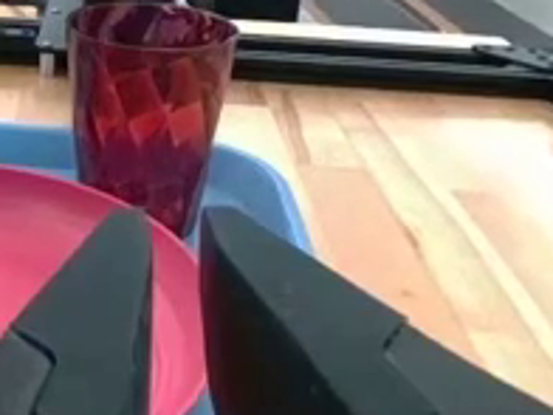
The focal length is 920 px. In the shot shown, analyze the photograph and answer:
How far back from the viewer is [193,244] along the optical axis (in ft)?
1.609

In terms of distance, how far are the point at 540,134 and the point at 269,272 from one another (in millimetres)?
674

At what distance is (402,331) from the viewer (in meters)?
0.080

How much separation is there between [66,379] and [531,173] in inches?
24.59

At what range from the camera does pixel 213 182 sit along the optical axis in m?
0.562

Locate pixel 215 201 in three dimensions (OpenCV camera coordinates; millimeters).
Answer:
(-37, -4, 543)

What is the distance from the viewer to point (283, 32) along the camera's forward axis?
84.3 centimetres

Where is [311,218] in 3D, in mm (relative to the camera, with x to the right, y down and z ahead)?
(18, 5, 551)

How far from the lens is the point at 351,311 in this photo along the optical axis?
3.29 inches

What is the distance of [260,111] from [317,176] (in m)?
0.113

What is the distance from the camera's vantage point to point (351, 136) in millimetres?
681

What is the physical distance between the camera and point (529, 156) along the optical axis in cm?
68.8

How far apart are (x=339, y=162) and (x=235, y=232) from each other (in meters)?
0.538

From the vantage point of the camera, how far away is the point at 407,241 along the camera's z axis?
0.545 meters

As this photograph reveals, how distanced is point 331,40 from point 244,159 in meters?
0.298

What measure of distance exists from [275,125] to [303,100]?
67 mm

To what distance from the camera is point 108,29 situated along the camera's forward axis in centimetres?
46.9

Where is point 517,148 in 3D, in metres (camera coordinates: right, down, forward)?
(0.168, -0.045, 0.703)
